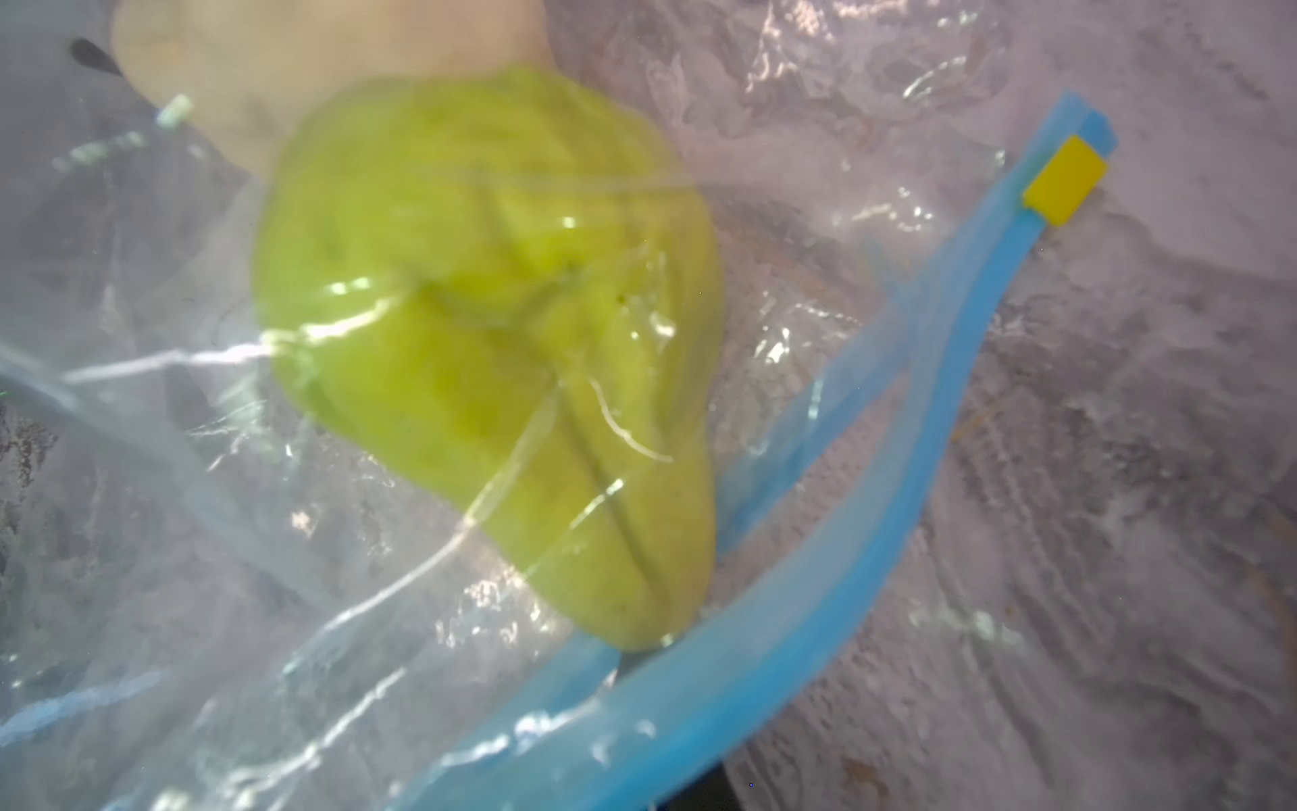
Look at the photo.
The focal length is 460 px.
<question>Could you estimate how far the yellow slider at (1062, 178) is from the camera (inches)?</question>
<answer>I'd estimate 3in.</answer>
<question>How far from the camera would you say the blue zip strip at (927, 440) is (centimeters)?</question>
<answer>Somewhere near 9cm.</answer>
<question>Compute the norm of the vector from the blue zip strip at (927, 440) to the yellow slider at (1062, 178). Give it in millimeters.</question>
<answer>Approximately 53mm.</answer>
